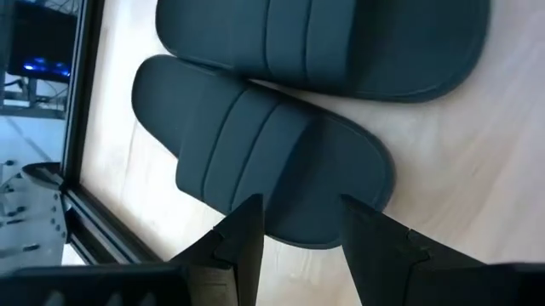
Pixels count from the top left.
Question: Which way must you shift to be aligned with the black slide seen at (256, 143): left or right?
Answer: left

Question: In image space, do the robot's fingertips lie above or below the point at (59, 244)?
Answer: above

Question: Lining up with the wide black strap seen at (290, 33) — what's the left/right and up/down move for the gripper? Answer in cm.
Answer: left: 0.2, up: 6.6

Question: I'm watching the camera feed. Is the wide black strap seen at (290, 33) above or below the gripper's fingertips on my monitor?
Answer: above

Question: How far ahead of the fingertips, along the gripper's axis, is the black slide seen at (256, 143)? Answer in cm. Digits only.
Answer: 5.9

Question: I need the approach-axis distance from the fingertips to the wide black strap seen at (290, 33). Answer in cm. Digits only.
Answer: 5.6

